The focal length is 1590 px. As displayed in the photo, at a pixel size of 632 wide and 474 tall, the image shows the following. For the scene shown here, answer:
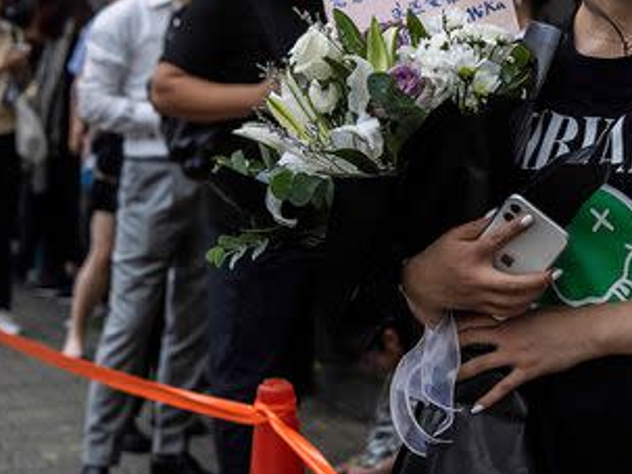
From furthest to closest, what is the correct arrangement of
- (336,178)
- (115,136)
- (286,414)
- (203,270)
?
(115,136) → (203,270) → (286,414) → (336,178)

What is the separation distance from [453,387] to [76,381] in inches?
239

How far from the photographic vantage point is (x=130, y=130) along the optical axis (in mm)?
6406

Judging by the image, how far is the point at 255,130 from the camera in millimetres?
2435

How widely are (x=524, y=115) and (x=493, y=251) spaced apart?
0.26 m

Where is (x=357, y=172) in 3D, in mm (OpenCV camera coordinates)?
(60, -93, 2291)

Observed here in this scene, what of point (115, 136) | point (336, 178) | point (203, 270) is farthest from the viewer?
point (115, 136)

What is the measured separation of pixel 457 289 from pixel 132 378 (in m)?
2.84

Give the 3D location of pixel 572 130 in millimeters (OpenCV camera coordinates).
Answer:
(393, -163, 2436)

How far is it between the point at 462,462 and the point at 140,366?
395cm

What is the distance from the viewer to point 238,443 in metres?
5.05

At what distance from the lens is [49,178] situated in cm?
1059

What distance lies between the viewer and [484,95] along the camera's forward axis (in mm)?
2339

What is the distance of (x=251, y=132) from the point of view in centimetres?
244

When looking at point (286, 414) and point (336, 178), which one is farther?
point (286, 414)

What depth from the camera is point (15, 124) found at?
30.6 ft

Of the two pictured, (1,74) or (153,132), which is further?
(1,74)

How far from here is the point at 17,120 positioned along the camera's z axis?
929cm

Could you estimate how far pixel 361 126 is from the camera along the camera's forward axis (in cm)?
226

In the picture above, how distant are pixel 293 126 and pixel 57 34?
24.7 feet

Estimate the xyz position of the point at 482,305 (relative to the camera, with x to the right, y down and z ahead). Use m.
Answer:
(0.25, 0.10, 2.37)

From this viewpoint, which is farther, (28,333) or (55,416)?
(28,333)

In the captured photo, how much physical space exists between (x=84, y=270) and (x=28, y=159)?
1.61 m
